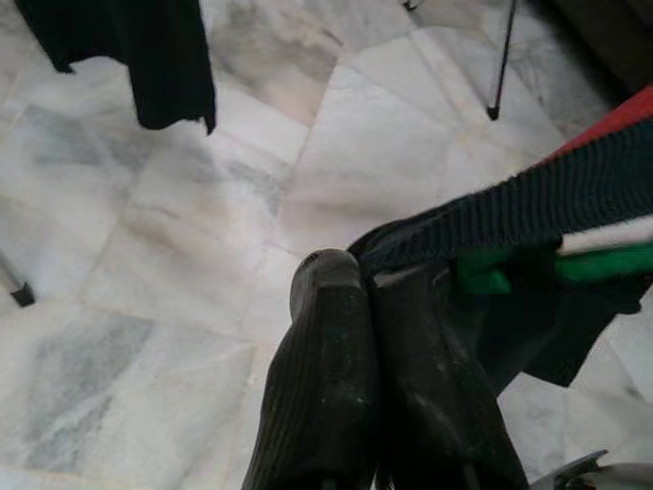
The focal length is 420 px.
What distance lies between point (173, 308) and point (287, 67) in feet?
2.062

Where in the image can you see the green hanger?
[602, 262]

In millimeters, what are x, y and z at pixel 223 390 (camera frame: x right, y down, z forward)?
(-180, 250, 693)

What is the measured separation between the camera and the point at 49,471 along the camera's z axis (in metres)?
0.606

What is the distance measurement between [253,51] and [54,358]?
77.9 centimetres

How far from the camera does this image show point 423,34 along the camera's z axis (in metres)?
1.139

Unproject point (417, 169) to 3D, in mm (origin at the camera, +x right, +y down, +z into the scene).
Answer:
(202, -169, 945)

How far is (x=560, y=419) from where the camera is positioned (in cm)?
80.1

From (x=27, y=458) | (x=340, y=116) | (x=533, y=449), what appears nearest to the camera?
(x=27, y=458)

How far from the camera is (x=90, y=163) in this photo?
2.643ft

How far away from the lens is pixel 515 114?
107.8 cm

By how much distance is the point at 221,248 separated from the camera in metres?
0.787

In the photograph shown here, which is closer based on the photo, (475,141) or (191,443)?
(191,443)

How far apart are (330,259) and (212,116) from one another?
0.670m

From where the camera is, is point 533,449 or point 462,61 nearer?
point 533,449

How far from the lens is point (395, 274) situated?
0.253 feet

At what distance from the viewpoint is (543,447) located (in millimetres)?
773

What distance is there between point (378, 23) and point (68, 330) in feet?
3.398
